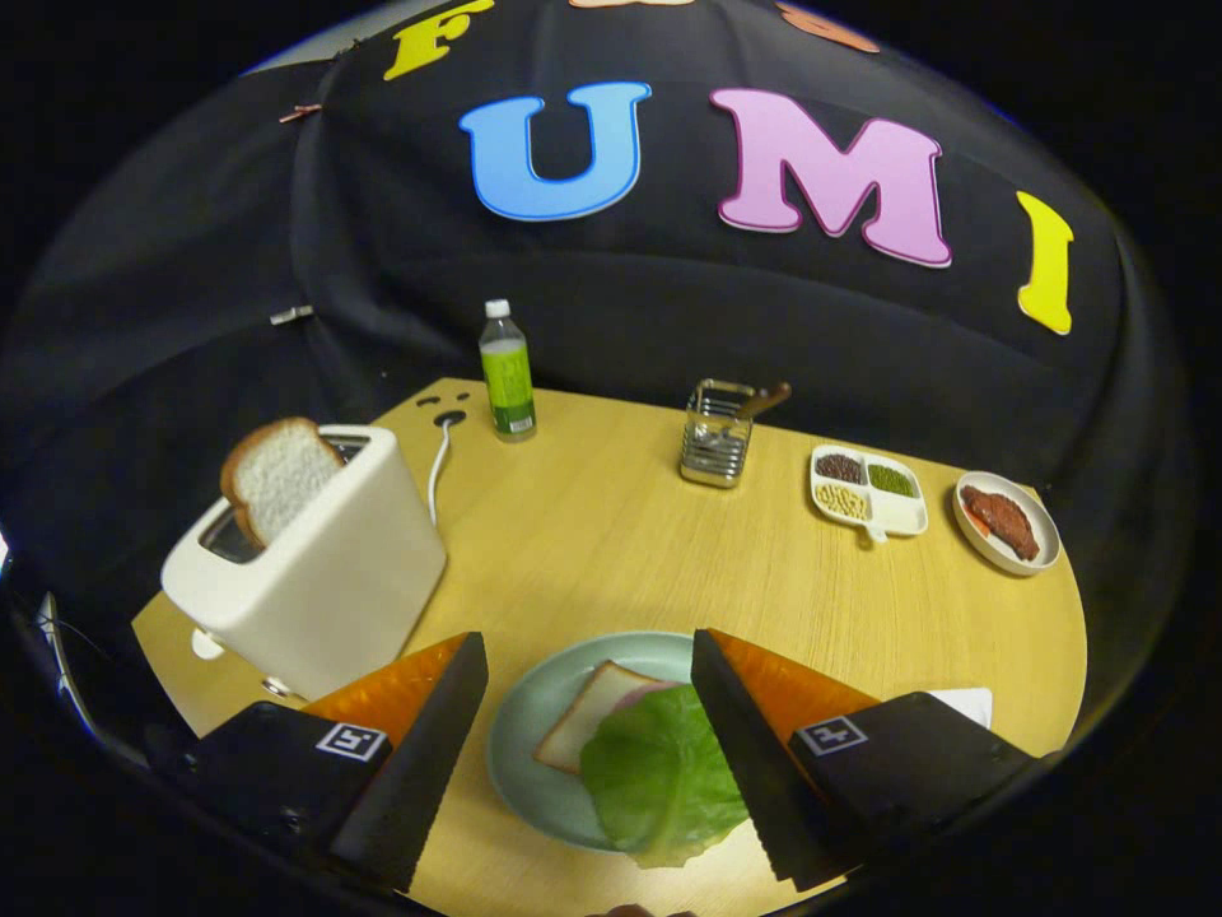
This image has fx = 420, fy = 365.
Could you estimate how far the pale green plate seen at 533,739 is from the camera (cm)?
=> 22.8 cm.
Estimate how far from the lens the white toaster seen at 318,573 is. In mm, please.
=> 210 mm.
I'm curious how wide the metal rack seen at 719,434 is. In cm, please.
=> Around 7.6 cm, I'd say.
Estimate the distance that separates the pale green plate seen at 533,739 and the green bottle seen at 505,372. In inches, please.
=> I get 18.6 in.
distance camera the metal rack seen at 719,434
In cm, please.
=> 45.7 cm, roughly.
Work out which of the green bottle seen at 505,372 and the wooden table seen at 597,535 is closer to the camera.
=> The wooden table is nearer the lens.
